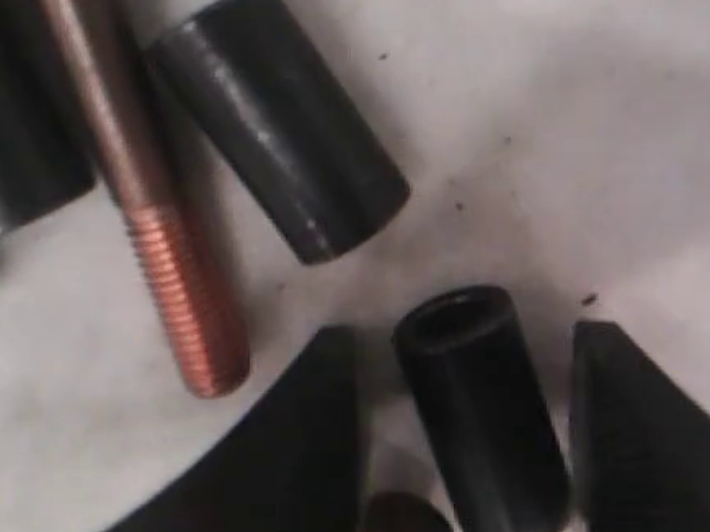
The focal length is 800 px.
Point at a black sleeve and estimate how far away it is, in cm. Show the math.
Location: (483, 444)
Edges: (430, 444), (544, 400)
Apparent span = √((544 - 430)² + (444 - 400)²) = 122 px
True span ≈ 1.8 cm
Distance = focal length · true span / apparent span = 800 · 1.8 / 122 = 11.8 cm
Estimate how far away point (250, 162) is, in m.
0.10
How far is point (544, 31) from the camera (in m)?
0.12
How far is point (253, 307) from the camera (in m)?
0.12
